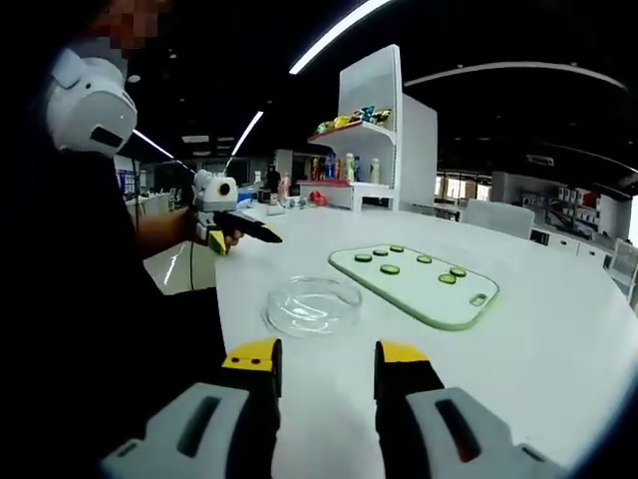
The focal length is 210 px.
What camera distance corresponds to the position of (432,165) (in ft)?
10.375

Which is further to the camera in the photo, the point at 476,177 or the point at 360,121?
the point at 476,177

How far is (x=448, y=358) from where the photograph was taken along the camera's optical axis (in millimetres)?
151

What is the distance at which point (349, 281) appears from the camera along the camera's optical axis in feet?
1.030

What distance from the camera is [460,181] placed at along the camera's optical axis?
5054 millimetres

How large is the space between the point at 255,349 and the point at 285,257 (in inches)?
12.96

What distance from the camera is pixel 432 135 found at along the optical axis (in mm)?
3078

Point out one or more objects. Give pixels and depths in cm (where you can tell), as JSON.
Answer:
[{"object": "pale green cutting board", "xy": [439, 304], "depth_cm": 23.6}, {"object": "clear round petri dish", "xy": [312, 304]}]

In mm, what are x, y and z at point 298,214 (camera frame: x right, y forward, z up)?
(-154, 1004, 128)

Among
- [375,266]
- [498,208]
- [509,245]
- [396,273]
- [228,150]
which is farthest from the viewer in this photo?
[228,150]

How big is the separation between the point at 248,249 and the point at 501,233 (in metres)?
1.166

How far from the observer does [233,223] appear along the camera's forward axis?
1.234ft

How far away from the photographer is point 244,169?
232.01 inches

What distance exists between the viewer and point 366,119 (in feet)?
3.796

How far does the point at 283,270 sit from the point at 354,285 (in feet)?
0.397

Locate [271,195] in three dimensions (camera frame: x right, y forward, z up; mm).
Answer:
(-401, 1377, 311)

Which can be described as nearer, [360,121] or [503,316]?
[503,316]

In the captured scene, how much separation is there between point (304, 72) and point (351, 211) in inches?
117.48
